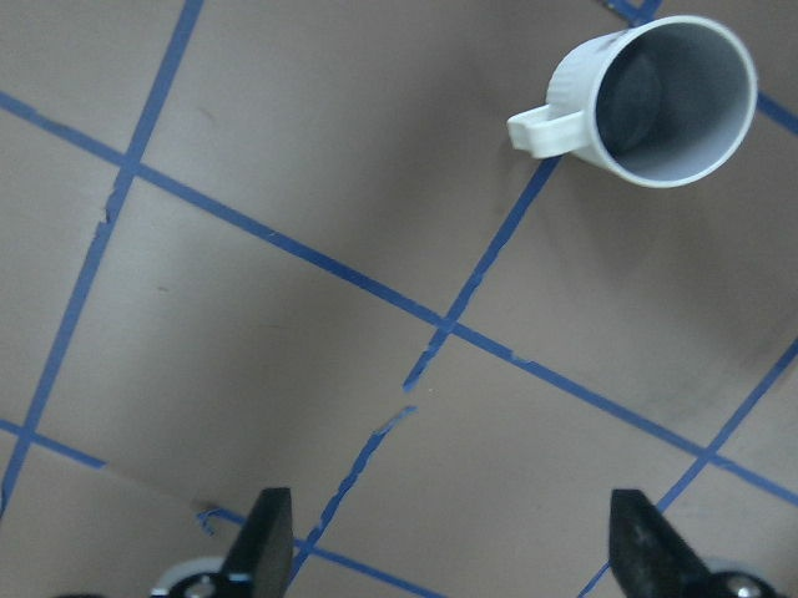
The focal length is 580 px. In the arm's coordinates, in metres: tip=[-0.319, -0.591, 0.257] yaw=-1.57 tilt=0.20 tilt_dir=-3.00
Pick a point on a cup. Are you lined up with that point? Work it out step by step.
Cup: at (652, 102)
Where the gripper would land: (410, 268)
Error right in the image ≈ 0.160 m
Error up in the image ≈ 0.108 m
Image right, in the arm's axes = (cos(yaw), sin(yaw)) = (cos(-1.57), sin(-1.57)) = (0.001, -1.000)
Image up, in the arm's axes = (-sin(yaw), cos(yaw)) = (1.000, 0.001)
Move = error right × image right + error up × image up = 0.160 × (0.001, -1.000) + 0.108 × (1.000, 0.001) = (0.108, -0.160) m
New position = tip + move = (-0.319, -0.591) + (0.108, -0.160) = (-0.211, -0.751) m
Length of the move = √(0.108² + (-0.160)²) = 0.193 m
Lined up (within 0.02 m)? 0.193 ≥ 0.02, so no
